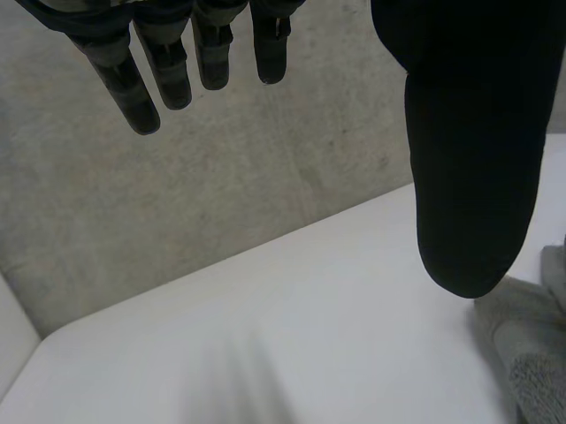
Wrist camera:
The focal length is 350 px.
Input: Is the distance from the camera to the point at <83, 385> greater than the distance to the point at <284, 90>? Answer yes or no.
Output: no
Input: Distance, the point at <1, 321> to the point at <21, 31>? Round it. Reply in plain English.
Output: Roughly 47 cm.
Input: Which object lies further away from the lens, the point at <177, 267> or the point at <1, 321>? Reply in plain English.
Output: The more distant is the point at <177, 267>.
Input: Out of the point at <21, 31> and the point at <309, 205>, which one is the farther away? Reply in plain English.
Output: That would be the point at <309, 205>.
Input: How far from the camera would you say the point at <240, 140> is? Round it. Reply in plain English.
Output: Approximately 69 cm.
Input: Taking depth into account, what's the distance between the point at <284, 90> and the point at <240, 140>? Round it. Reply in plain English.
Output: Roughly 13 cm in a straight line.
